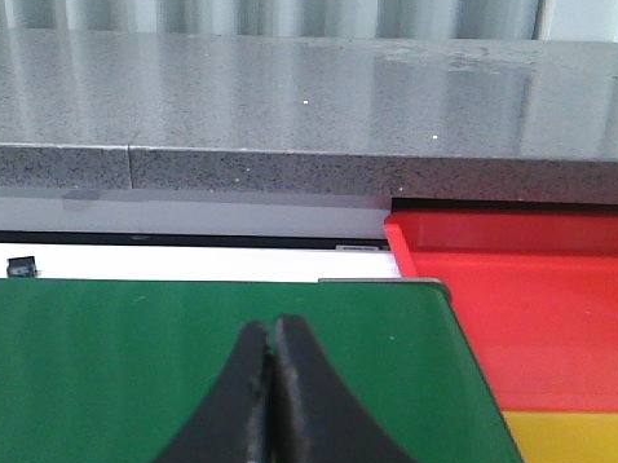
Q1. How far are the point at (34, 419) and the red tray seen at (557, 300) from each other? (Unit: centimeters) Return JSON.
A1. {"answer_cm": 38.3}

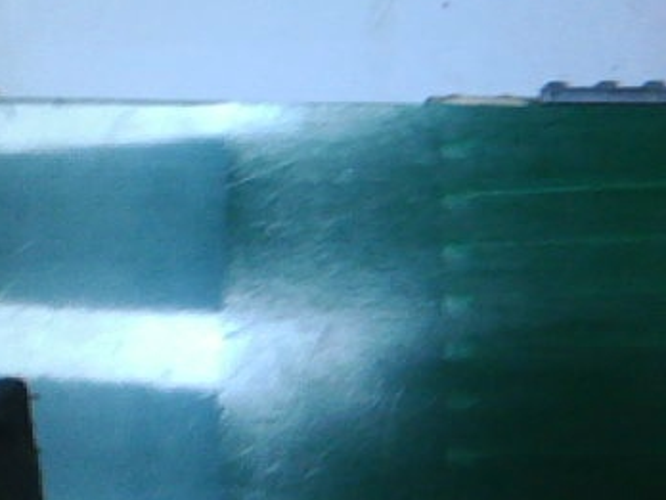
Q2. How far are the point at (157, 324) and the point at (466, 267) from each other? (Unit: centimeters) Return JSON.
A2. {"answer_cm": 8.9}

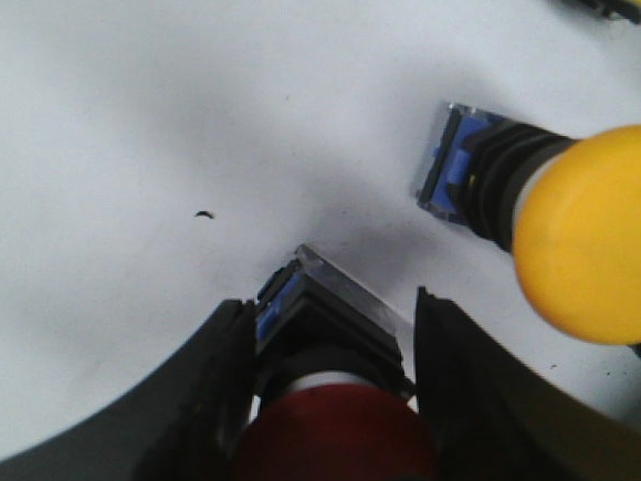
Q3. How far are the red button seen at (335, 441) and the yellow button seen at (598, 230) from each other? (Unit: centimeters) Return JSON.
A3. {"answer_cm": 5.4}

